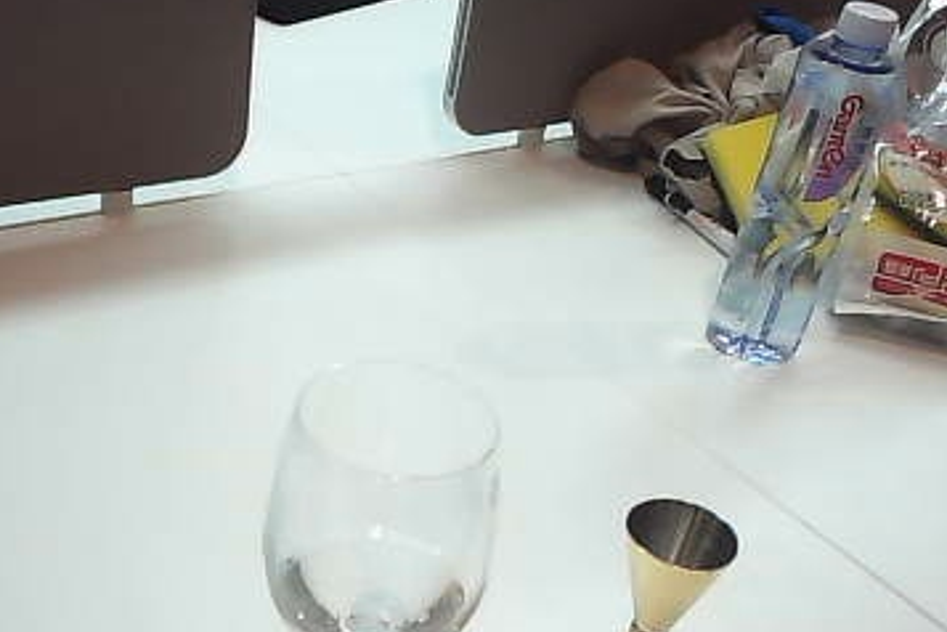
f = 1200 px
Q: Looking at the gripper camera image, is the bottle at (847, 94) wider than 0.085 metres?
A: No.
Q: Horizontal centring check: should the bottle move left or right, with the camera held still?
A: Left.
